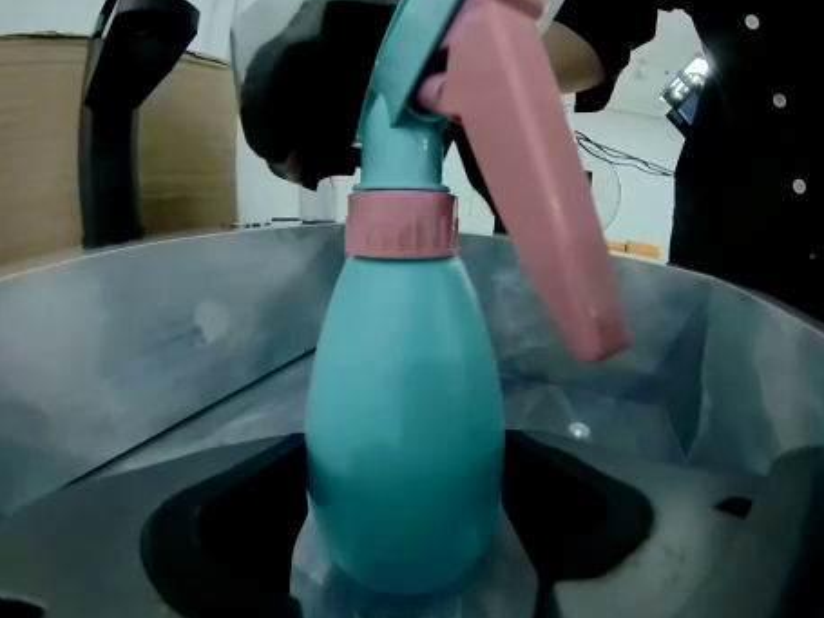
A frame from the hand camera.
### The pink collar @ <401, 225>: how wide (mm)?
15

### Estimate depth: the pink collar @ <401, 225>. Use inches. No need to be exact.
2

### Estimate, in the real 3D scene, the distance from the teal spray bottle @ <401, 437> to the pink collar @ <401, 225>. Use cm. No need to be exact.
5

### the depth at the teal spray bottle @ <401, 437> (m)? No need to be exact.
0.06

